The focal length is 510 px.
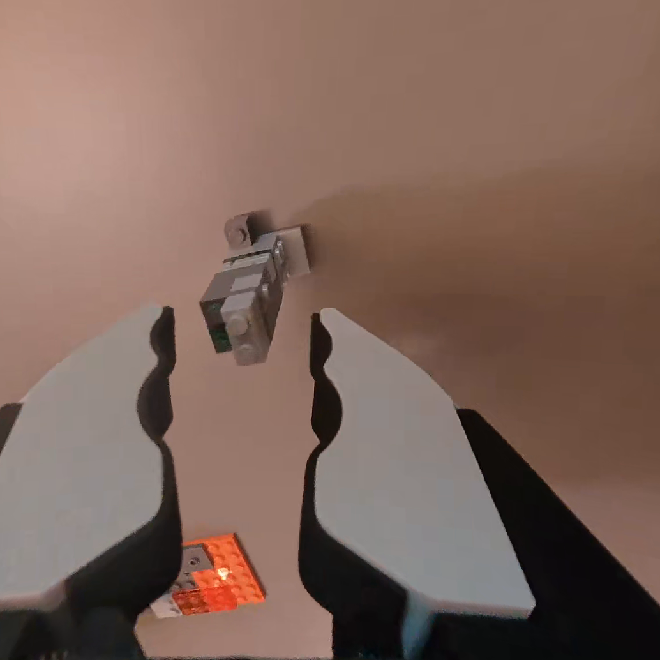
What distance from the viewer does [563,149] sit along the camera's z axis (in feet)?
0.571

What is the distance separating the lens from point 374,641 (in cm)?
5.8

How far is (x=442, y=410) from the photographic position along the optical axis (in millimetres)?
97

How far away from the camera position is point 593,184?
179 mm

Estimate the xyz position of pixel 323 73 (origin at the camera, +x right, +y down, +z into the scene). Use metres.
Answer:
(-0.005, -0.077, 0.162)

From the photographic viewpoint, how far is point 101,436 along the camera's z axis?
7.9cm

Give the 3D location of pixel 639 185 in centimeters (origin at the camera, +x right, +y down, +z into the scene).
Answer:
(9.1, -4.3, 17.9)

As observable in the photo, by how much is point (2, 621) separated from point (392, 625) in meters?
0.045

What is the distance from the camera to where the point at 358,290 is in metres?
0.194

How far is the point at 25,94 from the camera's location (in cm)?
16.1

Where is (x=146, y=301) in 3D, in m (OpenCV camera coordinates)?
(-0.075, -0.011, 0.194)

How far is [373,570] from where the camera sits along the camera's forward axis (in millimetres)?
66

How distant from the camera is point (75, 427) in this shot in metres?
0.080
